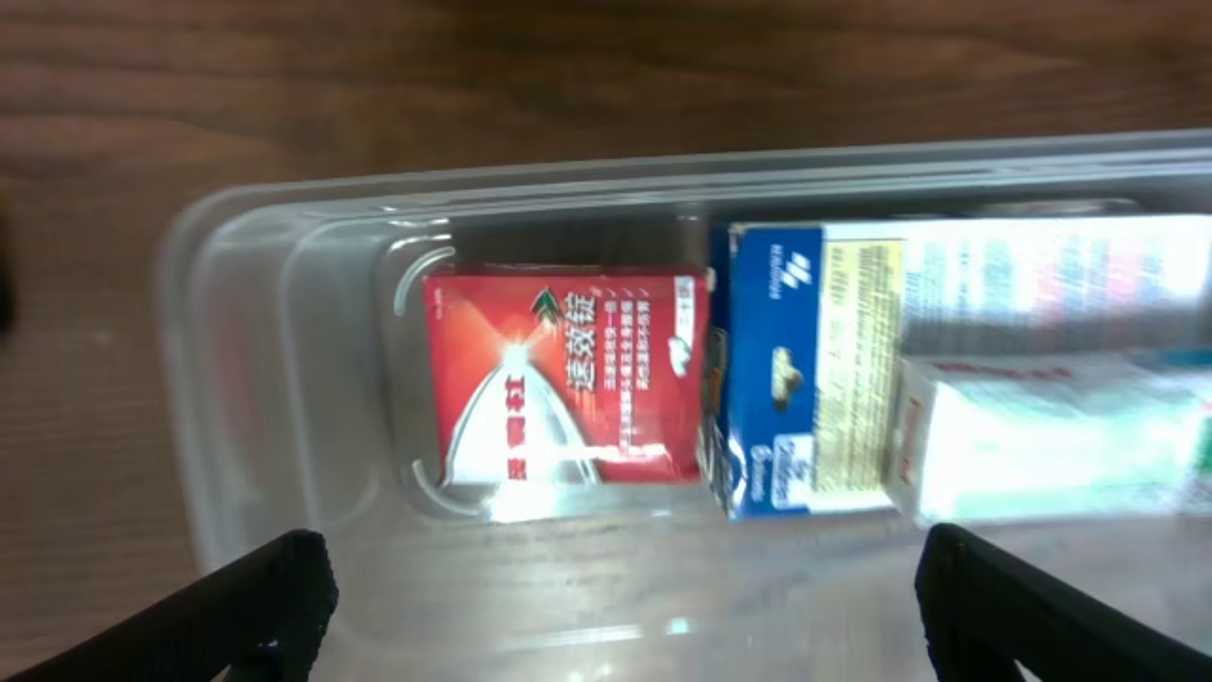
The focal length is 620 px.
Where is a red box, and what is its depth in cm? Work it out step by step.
Location: (565, 351)
Edge pixels: (434, 377), (701, 377)
Size in pixels = 701 - 434 = 267 px
True size ≈ 8.3 cm
Depth = focal length * true size / size in pixels = 620 * 8.3 / 267 = 19.3 cm
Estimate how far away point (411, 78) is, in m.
0.206
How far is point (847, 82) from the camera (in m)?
0.217
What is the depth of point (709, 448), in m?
0.219
